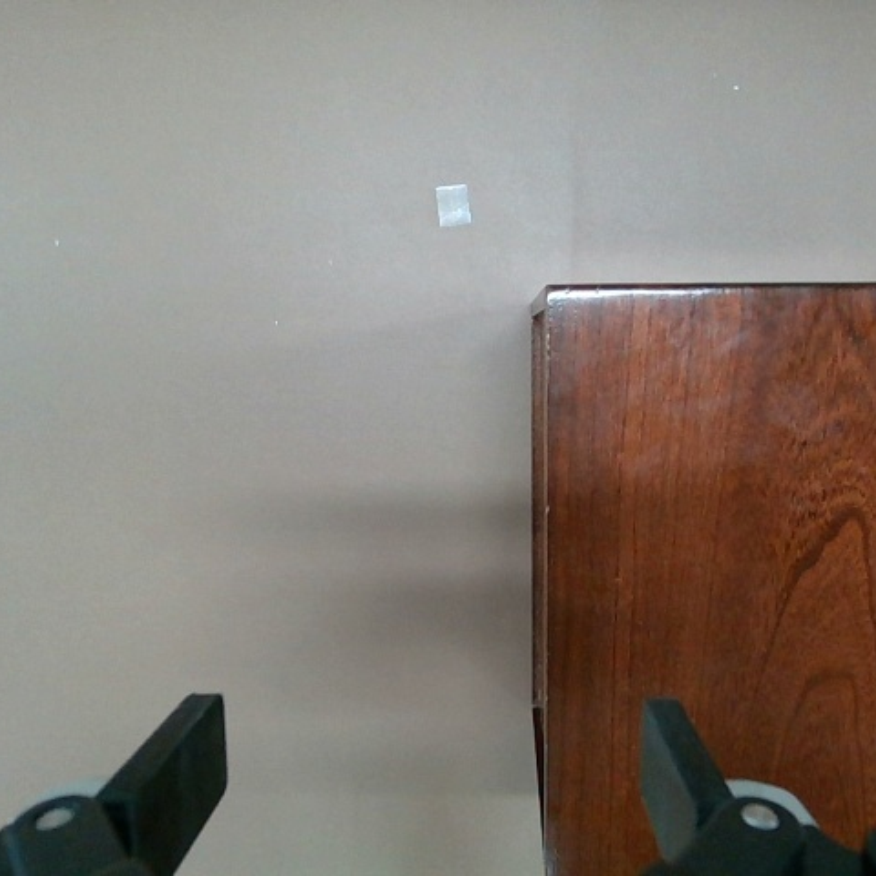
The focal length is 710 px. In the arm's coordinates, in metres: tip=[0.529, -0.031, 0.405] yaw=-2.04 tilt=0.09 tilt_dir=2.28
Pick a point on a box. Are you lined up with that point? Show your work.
Box: pixel (805, 564)
Going straight down, the gripper lands at: (486, 433)
Gap right in the image ≈ 0.172 m
Gap up in the image ≈ -0.038 m
Image right, in the arm's axes = (cos(yaw), sin(yaw)) = (cos(-2.04), sin(-2.04)) = (-0.452, -0.892)
Image up, in the arm's axes = (-sin(yaw), cos(yaw)) = (0.892, -0.452)
Move = gap right × image right + gap up × image up = 0.172 × (-0.452, -0.892) + (-0.038) × (0.892, -0.452) = (-0.112, -0.136) m
New position = tip + move = (0.529, -0.031) + (-0.112, -0.136) = (0.417, -0.167) m
Distance to move = √((-0.112)² + (-0.136)²) = 0.176 m
Lined up (within 0.02 m)? 0.176 ≥ 0.02, so no
